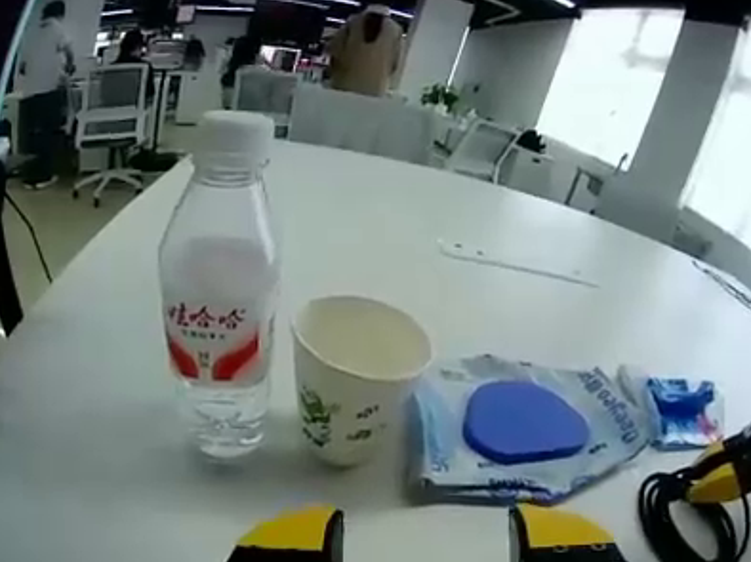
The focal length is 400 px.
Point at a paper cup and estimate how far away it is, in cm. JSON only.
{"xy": [359, 378], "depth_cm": 17.8}
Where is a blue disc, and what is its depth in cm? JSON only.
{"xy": [521, 425], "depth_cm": 28.5}
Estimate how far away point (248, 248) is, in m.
0.14
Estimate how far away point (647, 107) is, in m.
2.77
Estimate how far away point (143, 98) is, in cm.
177.1
